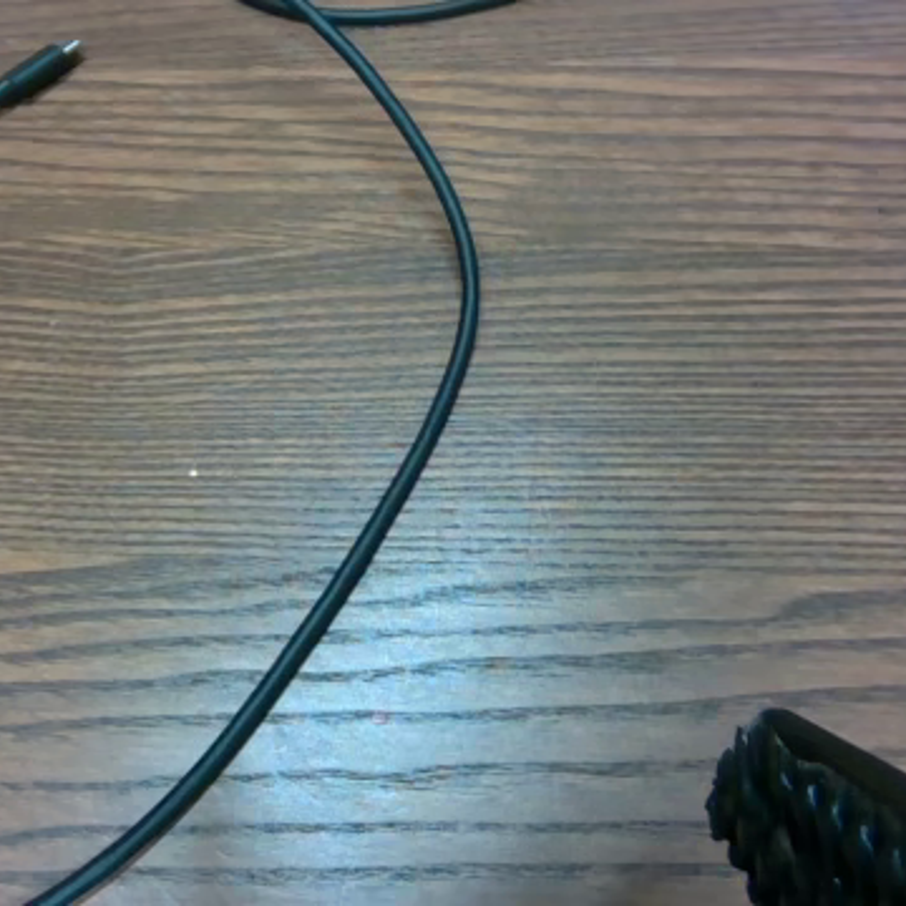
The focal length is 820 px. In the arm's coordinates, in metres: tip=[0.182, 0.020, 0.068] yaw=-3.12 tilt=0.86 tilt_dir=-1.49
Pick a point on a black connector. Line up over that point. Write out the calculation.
Black connector: at (28, 79)
Going straight down, the gripper lands at: (370, 781)
Gap right in the image ≈ -0.109 m
Gap up in the image ≈ 0.207 m
Image right, in the arm's axes = (cos(yaw), sin(yaw)) = (cos(-3.12), sin(-3.12)) = (-1.000, -0.022)
Image up, in the arm's axes = (-sin(yaw), cos(yaw)) = (0.022, -1.000)
Move = gap right × image right + gap up × image up = -0.109 × (-1.000, -0.022) + 0.207 × (0.022, -1.000) = (0.114, -0.205) m
Target = tip + move = (0.182, 0.020) + (0.114, -0.205) = (0.296, -0.185) m
Distance to move = √(0.114² + (-0.205)²) = 0.235 m
Lined up already (within 0.02 m)? 0.235 ≥ 0.02, so no
